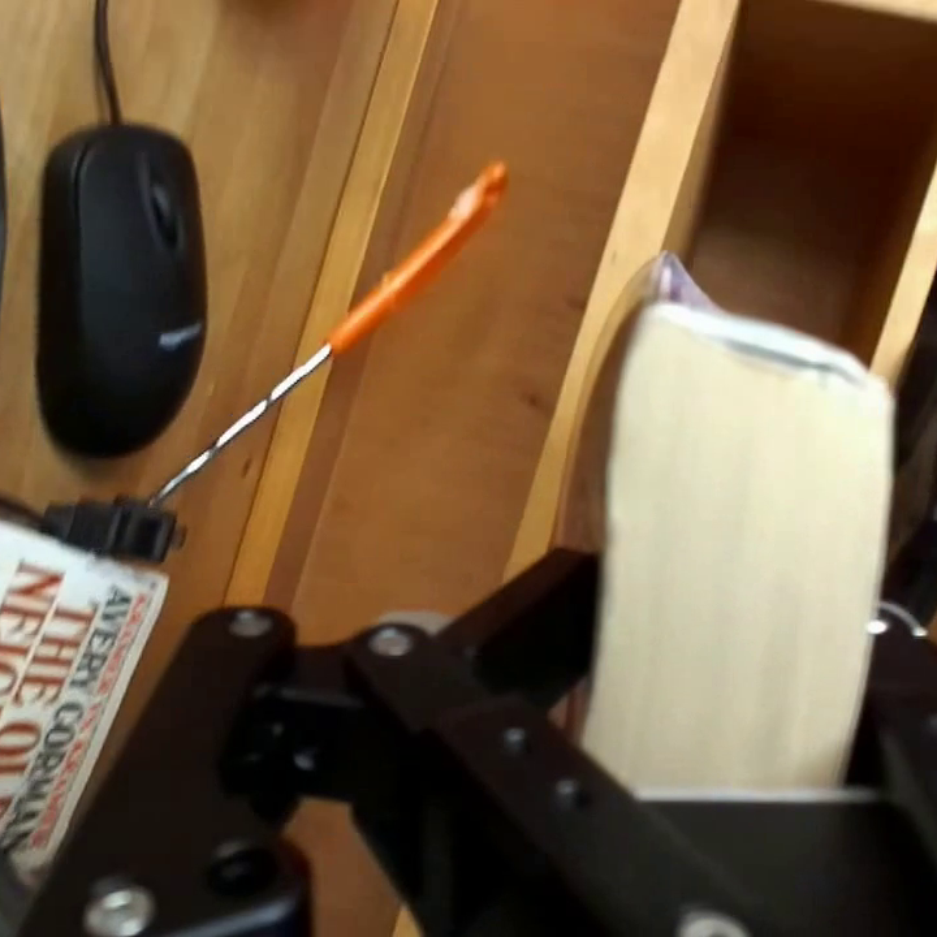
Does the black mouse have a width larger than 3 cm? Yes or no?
Yes
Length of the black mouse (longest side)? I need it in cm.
10.1 cm
